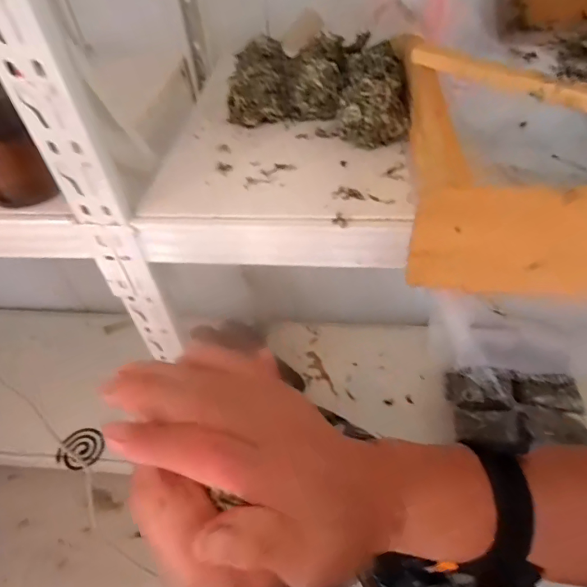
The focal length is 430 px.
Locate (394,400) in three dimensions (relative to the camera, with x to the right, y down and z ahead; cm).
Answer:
(22.6, 24.1, 96.7)

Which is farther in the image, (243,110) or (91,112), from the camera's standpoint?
(243,110)

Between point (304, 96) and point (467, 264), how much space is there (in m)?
0.27

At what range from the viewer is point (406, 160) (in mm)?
418

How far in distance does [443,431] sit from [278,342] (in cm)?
41.5

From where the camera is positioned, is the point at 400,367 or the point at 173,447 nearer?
the point at 173,447

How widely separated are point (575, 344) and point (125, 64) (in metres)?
1.09

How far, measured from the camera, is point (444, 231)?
0.26 meters

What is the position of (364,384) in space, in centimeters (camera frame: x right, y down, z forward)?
(16.4, 21.0, 99.4)

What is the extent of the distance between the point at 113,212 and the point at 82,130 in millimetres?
73

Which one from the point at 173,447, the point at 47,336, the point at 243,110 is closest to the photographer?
the point at 173,447

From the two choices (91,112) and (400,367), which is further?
(400,367)

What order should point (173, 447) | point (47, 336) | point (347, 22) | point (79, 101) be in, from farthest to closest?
point (47, 336) → point (347, 22) → point (79, 101) → point (173, 447)

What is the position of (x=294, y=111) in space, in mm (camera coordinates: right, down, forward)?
(2, -202, 479)

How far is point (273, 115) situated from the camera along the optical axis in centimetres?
47.3

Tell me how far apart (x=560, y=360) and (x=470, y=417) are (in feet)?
1.03

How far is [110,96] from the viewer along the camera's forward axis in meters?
0.74

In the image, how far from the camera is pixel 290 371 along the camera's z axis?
955 millimetres

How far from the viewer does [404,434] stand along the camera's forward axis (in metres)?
0.94

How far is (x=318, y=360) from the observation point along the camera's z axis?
41.09 inches

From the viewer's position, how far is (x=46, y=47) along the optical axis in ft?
0.92

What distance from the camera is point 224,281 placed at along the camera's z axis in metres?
1.05

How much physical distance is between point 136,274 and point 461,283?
30.7 centimetres
